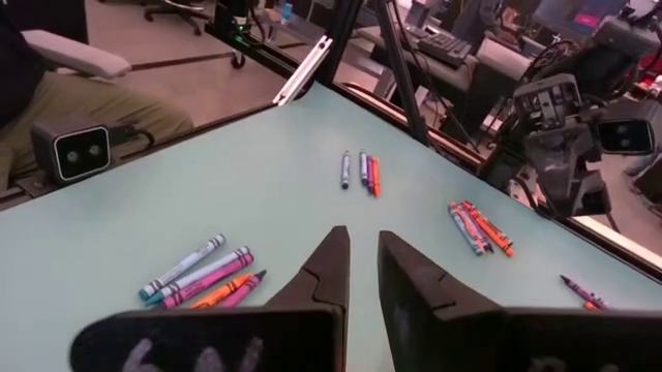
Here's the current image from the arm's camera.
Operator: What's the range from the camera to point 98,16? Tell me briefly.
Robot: The distance from the camera to point 98,16 is 2.5 meters.
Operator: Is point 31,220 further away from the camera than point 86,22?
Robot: no
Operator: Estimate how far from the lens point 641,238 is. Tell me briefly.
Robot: The distance from the camera to point 641,238 is 2.9 meters.
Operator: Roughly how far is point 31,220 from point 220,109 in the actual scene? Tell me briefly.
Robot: In the real scene, point 31,220 and point 220,109 are separated by 2.0 meters, point to point.
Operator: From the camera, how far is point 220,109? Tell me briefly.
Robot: From the lens, point 220,109 is about 2.1 meters away.
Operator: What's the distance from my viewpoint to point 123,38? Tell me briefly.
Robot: The camera sees point 123,38 at a depth of 2.3 meters.
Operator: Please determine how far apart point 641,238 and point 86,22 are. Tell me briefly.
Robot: The 3D distance between point 641,238 and point 86,22 comes to 4.4 meters.
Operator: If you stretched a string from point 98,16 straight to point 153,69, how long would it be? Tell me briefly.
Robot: The straight-line distance between point 98,16 and point 153,69 is 0.8 meters.
